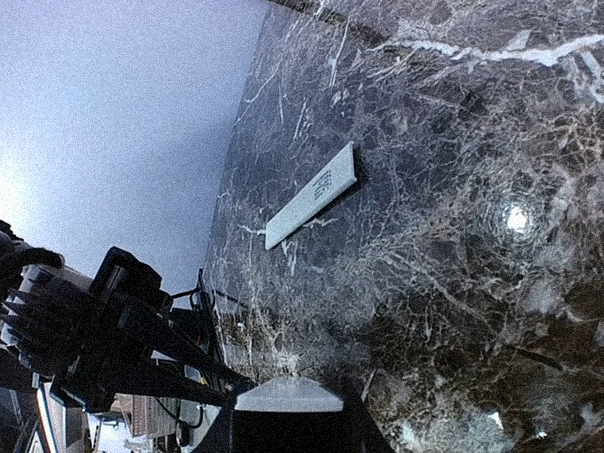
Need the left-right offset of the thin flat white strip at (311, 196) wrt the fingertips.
0.5 inches to the right.

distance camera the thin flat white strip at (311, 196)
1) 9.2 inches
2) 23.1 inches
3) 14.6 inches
1

